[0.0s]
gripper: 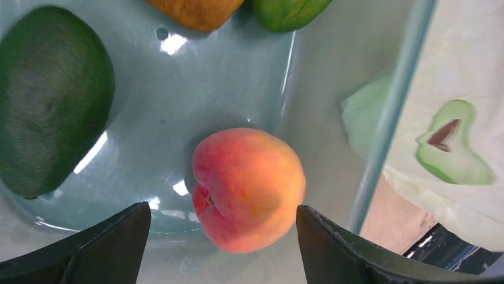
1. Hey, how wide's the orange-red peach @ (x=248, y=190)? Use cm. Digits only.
7.5
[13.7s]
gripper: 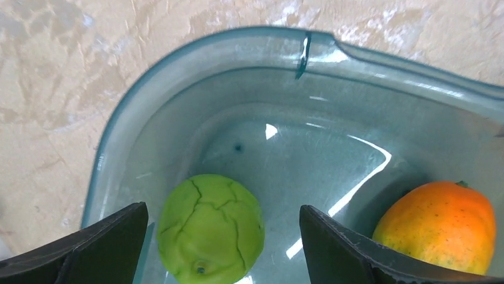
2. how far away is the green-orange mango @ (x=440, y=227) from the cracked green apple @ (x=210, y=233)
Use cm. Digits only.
13.1
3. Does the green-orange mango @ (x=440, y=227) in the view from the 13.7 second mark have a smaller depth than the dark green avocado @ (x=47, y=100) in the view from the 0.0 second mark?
no
